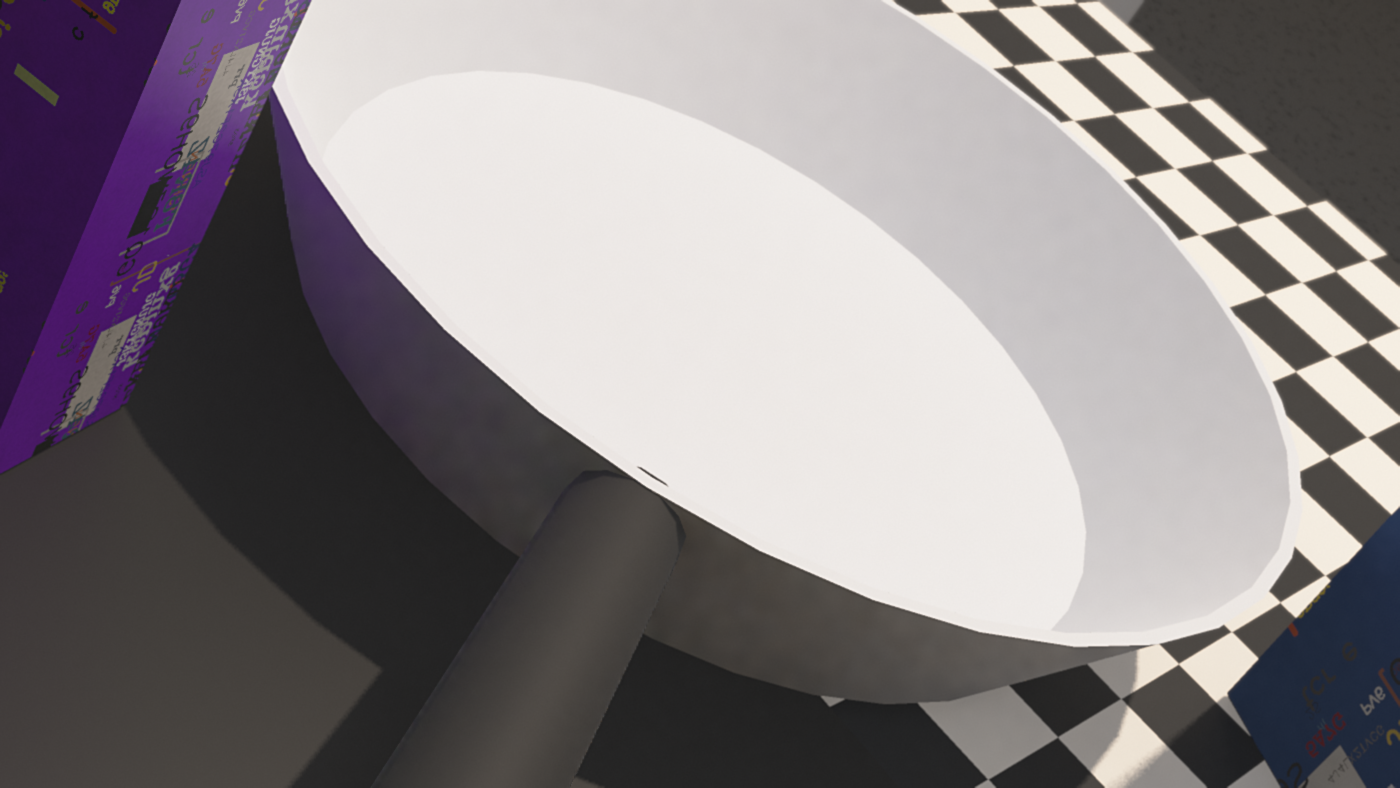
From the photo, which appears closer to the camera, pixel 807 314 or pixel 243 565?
pixel 243 565

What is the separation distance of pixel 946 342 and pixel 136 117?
10.21 inches

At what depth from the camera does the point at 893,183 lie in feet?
1.81

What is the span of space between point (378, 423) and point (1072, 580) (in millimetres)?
159

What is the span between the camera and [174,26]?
11.65 inches

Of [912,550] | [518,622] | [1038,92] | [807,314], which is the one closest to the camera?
[518,622]

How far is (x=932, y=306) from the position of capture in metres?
0.53

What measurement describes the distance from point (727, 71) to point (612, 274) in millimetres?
95

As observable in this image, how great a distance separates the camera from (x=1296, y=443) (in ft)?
1.93

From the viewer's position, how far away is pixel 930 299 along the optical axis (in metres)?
0.54

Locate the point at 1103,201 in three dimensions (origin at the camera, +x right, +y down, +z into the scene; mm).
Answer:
(99, -47, 537)

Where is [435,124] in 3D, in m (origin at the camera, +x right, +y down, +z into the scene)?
(-0.058, -0.059, 0.484)

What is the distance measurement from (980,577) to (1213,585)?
0.05 m

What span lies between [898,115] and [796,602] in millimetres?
216

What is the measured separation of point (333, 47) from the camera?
457 mm

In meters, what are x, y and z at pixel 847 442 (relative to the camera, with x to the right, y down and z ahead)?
(0.031, 0.010, 0.469)

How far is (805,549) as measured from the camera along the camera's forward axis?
432 mm

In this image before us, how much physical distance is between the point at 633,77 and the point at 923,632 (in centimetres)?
21.3

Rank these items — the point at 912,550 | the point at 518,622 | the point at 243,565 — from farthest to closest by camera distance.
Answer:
1. the point at 912,550
2. the point at 243,565
3. the point at 518,622

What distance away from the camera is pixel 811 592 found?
36.1 cm

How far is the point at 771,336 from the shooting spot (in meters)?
0.49

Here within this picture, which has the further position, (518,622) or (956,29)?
(956,29)

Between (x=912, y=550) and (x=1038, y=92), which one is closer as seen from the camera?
(x=912, y=550)
